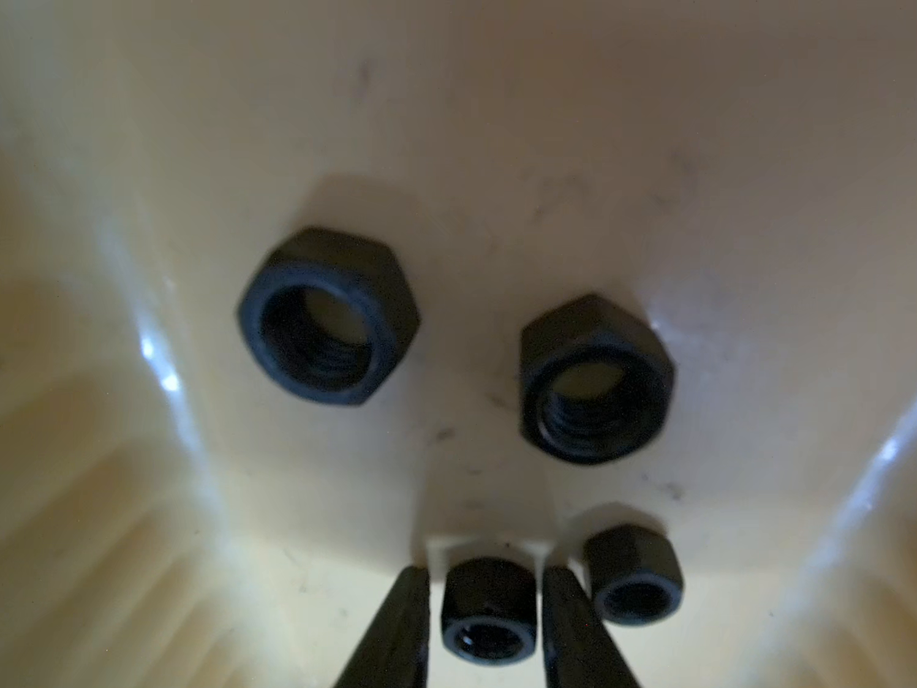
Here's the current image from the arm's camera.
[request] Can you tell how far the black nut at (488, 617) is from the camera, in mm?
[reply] About 82 mm.
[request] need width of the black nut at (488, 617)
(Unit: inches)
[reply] I'd say 0.8 in.
